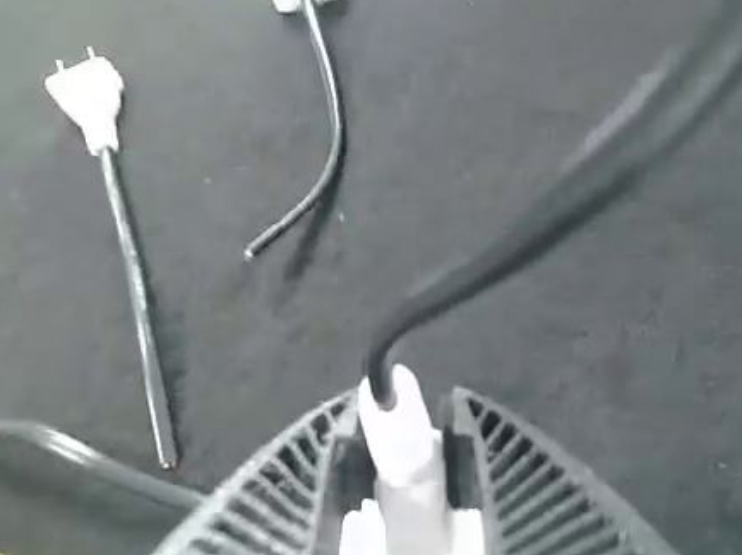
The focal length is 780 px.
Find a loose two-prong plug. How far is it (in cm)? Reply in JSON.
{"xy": [86, 100], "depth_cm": 28.1}
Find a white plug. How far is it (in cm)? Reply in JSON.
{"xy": [408, 501], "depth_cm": 12.4}
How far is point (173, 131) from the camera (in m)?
0.28
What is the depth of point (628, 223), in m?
0.22
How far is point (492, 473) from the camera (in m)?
0.11
